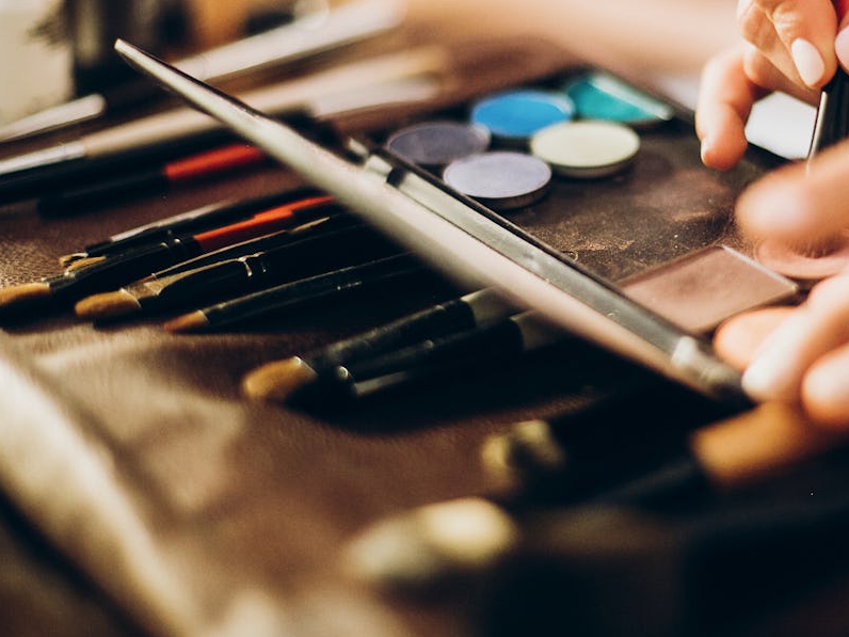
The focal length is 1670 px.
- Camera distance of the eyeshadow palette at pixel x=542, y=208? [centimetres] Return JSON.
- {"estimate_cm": 40.9}
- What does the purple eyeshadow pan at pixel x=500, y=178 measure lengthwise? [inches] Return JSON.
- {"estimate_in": 1.1}
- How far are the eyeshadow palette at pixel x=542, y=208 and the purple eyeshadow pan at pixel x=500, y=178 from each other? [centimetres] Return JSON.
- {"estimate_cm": 1.7}
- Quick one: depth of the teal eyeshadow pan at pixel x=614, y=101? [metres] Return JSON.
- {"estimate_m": 0.464}
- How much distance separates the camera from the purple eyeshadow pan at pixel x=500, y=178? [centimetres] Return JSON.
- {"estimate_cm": 41.9}
